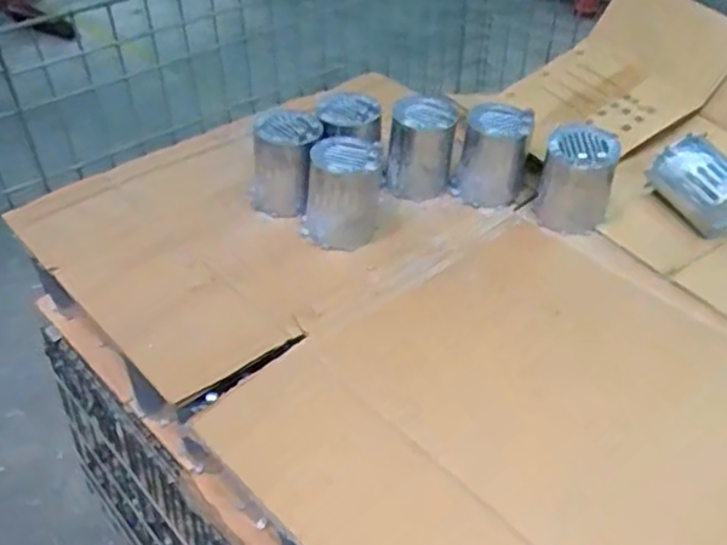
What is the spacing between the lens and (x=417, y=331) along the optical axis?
76.2 centimetres

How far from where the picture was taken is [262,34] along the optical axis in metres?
1.082

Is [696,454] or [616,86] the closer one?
[696,454]

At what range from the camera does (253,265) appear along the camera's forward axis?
83.9 centimetres

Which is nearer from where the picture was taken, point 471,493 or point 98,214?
point 471,493

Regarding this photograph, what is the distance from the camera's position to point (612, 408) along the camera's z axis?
710 mm

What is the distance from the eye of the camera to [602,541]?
0.607 meters

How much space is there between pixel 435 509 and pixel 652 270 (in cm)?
42.7

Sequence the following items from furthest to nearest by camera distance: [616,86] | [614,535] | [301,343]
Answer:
[616,86] → [301,343] → [614,535]

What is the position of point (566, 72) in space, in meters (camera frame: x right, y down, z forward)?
(0.322, -0.318, 1.114)

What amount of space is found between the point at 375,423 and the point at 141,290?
12.69 inches

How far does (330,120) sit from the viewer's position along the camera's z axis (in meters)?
0.925

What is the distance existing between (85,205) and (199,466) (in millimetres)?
372

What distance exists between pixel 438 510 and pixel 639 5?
0.855 metres

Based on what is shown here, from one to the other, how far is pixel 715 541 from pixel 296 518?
0.364 m

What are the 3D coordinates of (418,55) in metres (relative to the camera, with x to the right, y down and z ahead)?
(0.107, -0.424, 1.367)

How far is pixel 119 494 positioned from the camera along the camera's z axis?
1151mm

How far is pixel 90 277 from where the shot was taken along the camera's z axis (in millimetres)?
817

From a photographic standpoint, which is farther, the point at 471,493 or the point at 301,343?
the point at 301,343

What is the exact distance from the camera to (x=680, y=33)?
3.467ft

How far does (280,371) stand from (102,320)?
218 mm

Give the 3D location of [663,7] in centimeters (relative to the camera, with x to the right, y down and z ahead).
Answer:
(45.4, -40.1, 106.3)

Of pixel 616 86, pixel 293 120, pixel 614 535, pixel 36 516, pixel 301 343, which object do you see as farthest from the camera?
pixel 36 516
